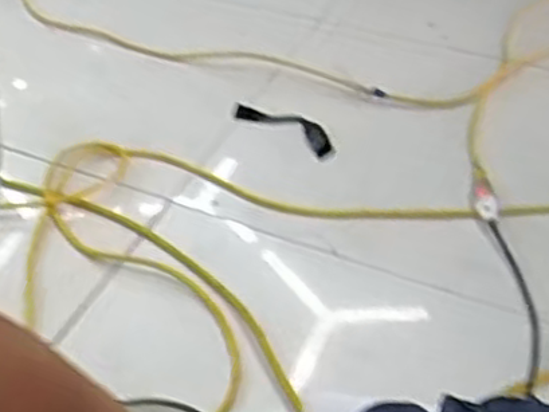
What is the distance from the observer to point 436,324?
39.47 inches

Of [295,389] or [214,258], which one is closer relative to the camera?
[295,389]

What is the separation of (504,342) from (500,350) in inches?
0.55

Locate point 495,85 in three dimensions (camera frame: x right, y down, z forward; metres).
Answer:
(0.362, -0.201, 1.397)

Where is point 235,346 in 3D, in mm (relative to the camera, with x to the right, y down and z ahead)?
(-45, 153, 935)

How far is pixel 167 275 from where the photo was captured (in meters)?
1.031

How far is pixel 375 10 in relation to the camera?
1584 mm

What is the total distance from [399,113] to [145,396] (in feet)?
2.183

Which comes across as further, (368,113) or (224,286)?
(368,113)

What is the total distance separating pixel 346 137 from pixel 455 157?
16.4 cm

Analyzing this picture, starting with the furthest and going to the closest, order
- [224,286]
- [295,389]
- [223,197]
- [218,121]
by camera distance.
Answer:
[218,121] → [223,197] → [224,286] → [295,389]

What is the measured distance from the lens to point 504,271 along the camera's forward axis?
1.075 m

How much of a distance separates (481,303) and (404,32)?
27.41 inches

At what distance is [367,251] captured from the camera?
1098 mm

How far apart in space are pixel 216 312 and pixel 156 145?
33.6 centimetres

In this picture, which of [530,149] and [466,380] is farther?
[530,149]

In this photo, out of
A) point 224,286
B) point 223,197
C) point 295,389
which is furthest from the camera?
point 223,197

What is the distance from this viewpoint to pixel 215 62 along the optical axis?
1.437 meters

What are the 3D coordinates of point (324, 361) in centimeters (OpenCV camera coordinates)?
(5.1, 16.7, 93.6)

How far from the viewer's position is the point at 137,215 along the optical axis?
1.104 m

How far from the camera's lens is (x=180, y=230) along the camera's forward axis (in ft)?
3.569

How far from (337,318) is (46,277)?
14.39 inches

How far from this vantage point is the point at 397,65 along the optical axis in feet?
5.069
